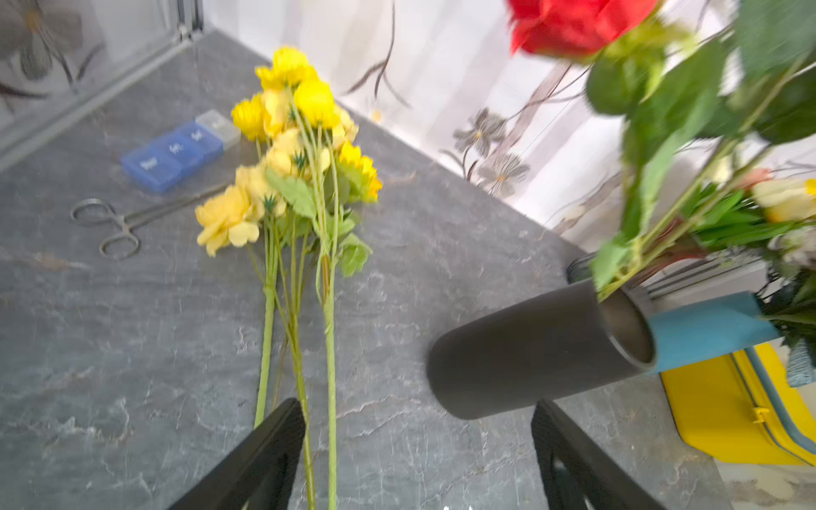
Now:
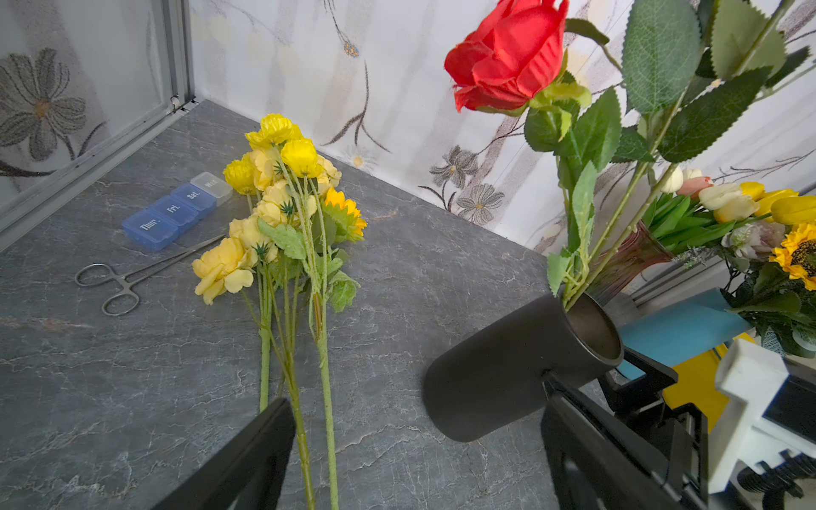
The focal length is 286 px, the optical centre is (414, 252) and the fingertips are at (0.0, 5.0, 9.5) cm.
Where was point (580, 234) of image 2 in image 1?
[641, 222]
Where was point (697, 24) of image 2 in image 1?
out of view
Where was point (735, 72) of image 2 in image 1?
out of view
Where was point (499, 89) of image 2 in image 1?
[572, 25]
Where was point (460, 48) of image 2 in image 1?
out of view
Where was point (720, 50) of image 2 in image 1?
out of view
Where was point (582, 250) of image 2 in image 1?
[637, 241]
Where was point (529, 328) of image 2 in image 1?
[555, 318]
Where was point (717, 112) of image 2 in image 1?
out of view
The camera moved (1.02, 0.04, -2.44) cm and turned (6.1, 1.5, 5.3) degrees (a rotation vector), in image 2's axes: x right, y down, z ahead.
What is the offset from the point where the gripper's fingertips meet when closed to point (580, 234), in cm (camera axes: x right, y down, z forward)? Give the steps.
In image 1: (641, 222)
Lens distortion: small
Corrected for the turn = (641, 222) rotated by (-6.1, -1.5, -5.3) degrees = (625, 233)
Disparity in x = 625 − 580 = 45 px
Pixels from centre = 625 − 414 = 211 px
Depth = (focal length × move right − pixels from centre × move ahead) ÷ disparity = (286 × 1.02 − 211 × (-2.44)) ÷ 45 = (291.72 − (-514.84)) ÷ 45 = 806.56 ÷ 45 = 17.9 cm
Right of the camera = (x − centre x) × depth ÷ focal length = (580 − 414) × 17.9 ÷ 286 = 10.4 cm
Down from the camera = (y − centre y) × depth ÷ focal length = (234 − 252) × 17.9 ÷ 286 = -1.1 cm
From the fingertips = (right, down, depth) − fingertips = (10.4, -1.1, 17.9) − (0.0, 5.0, 9.5) = (10.4, -6.1, 8.4) cm
Between the fingers? no
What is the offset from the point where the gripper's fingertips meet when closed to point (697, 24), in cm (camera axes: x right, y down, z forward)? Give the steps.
In image 1: out of view, so can't triangulate
Depth ≈ 16.2 cm
Right of the camera ≈ 16.1 cm
Down from the camera ≈ -12.2 cm
From the fingertips = (right, down, depth) − fingertips = (16.1, -12.2, 16.2) − (0.0, 5.0, 9.5) = (16.1, -17.2, 6.7) cm
Between the fingers? no
